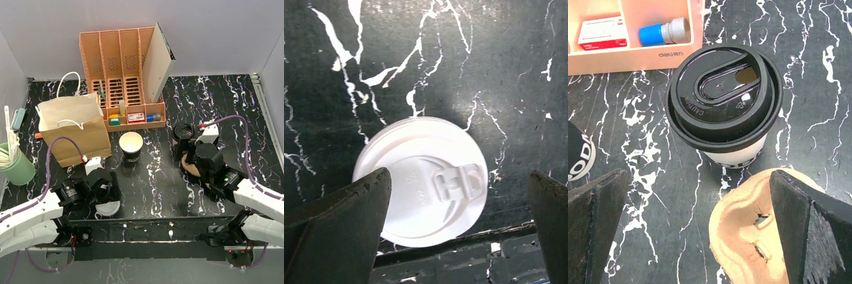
gripper tip distance to the flat white plastic lid seen at (411, 154):
1.2 inches
